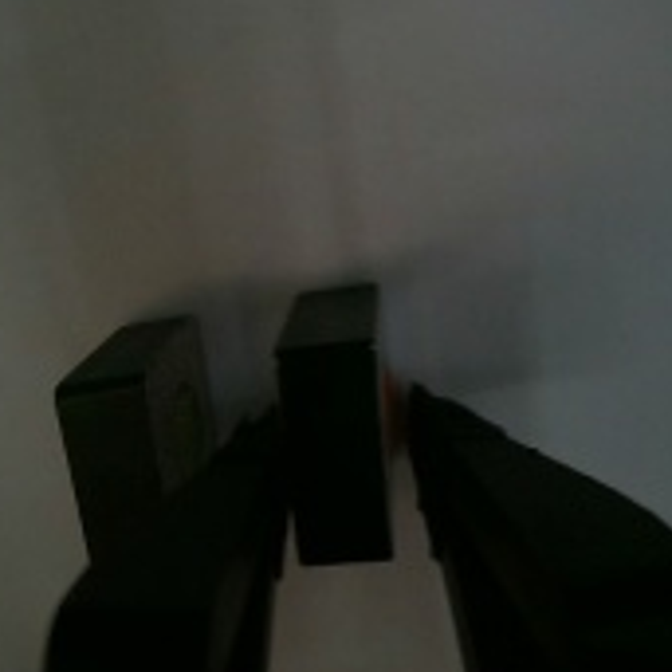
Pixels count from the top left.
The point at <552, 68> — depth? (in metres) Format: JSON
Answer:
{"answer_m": 0.143}
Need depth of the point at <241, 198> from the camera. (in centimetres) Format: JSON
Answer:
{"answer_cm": 15.2}
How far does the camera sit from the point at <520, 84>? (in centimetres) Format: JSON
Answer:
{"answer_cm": 14.4}
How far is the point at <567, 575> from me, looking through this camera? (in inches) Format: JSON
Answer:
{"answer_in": 3.0}
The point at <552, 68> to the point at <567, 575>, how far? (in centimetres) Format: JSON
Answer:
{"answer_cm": 9.8}
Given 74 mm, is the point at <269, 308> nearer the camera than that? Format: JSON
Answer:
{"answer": false}
